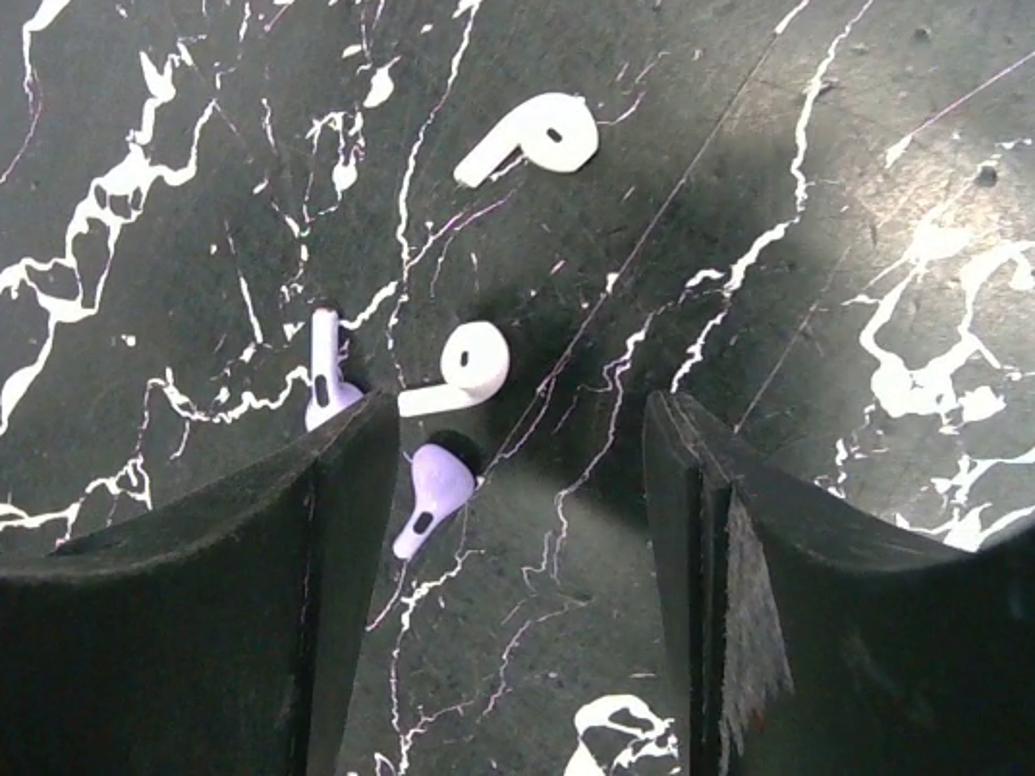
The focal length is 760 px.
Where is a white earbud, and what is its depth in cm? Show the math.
Position in the image: (553, 130)
Opposite edges: (477, 144), (595, 127)
Size in the image = √((595 − 477)² + (144 − 127)²) = 119 px
Real size ≈ 2.7 cm
Distance from the camera = focal length × real size ÷ size in the image = 760 × 2.7 ÷ 119 = 17.2 cm
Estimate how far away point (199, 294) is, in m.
0.198
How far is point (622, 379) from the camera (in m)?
0.171
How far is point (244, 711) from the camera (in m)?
0.072
